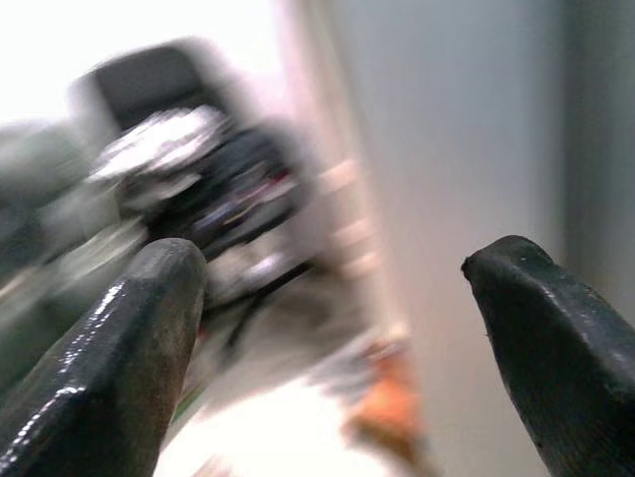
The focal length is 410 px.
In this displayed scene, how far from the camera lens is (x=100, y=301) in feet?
0.234

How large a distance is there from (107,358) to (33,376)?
0.010 metres

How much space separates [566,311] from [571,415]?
17 millimetres

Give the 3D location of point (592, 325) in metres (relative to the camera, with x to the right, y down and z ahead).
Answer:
(0.043, 0.014, 0.064)

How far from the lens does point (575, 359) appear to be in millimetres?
64

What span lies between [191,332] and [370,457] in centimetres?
89.0

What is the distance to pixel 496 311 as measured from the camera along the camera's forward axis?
0.087 m

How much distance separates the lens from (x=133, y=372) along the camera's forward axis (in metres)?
0.062

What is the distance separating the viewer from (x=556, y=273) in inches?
3.03

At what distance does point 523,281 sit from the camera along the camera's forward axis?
78mm

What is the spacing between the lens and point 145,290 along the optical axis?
0.072 m

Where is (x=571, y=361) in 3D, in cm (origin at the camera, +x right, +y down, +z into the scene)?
(4.0, 2.0, 6.5)

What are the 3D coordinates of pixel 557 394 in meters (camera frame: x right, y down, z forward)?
(0.040, 0.026, 0.069)

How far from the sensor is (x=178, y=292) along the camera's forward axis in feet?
0.262

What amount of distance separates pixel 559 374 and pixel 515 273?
0.021 m

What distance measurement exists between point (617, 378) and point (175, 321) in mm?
72

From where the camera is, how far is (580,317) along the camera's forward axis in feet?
0.217

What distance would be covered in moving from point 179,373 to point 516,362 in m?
0.067
